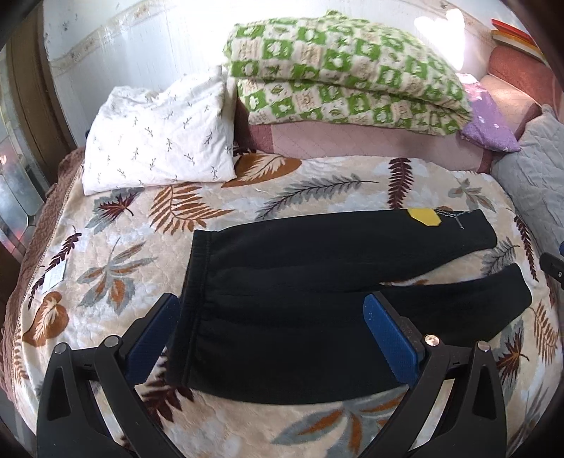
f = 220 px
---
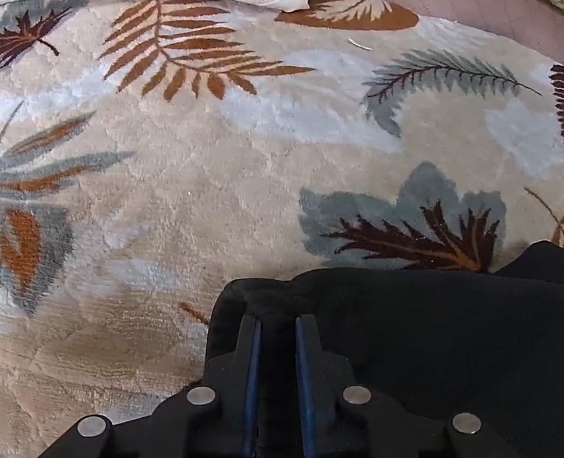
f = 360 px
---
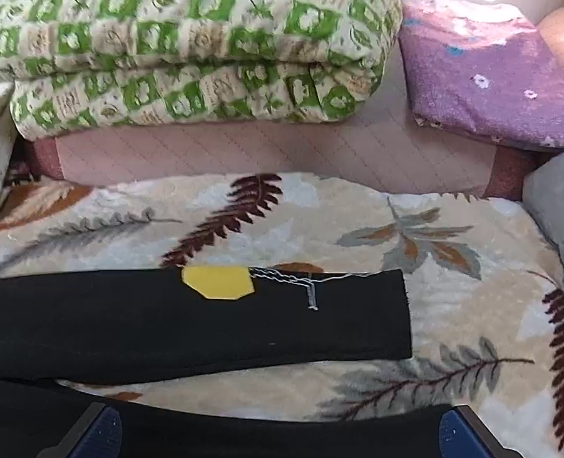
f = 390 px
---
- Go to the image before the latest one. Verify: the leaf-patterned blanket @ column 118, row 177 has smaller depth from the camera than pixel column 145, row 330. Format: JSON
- {"result": false}
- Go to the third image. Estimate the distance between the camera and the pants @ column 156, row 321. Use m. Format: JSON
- {"result_m": 0.309}
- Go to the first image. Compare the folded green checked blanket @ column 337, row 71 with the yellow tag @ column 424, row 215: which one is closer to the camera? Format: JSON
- {"result": "folded green checked blanket"}
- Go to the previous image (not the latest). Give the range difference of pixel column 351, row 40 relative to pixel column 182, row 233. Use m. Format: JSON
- {"result_m": 0.106}
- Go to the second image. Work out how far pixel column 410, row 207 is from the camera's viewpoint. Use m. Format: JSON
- {"result_m": 0.212}
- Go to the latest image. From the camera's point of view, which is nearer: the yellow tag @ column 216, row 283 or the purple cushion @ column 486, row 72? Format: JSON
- {"result": "yellow tag"}
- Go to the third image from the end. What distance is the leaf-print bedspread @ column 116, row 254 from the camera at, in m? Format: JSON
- {"result_m": 0.304}
